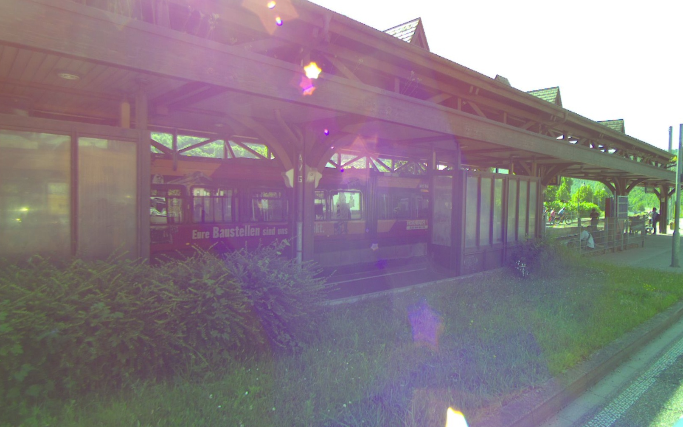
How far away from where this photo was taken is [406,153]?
11629mm

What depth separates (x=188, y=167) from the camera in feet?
46.2

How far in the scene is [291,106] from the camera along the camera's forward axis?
6.05m

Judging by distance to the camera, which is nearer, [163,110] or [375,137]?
[163,110]

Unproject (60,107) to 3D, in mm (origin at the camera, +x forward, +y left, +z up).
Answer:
(6429, 4192, 1522)

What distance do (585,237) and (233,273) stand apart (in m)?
11.4

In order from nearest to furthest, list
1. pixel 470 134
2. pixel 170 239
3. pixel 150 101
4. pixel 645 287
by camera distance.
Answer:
1. pixel 150 101
2. pixel 645 287
3. pixel 470 134
4. pixel 170 239

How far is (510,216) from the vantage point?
1179 cm

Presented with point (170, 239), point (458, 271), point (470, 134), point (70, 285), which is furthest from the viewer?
point (170, 239)

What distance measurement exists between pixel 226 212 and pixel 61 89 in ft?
39.7

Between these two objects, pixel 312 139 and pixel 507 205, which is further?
pixel 507 205

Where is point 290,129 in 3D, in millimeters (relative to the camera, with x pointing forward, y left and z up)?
(6665, 793, 1272)

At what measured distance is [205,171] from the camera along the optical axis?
1448 cm

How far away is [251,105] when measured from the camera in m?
6.05

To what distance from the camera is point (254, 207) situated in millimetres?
17915

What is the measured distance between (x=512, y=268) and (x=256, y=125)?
5824 millimetres

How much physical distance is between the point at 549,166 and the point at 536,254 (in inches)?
285

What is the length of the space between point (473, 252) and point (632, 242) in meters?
11.1

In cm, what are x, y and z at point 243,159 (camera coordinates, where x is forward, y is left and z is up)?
(1583, 363, 193)

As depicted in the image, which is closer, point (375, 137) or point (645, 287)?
point (645, 287)

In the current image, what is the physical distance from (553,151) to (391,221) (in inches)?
423

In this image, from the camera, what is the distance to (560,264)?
9.43m

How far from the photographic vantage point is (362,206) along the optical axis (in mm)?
19168
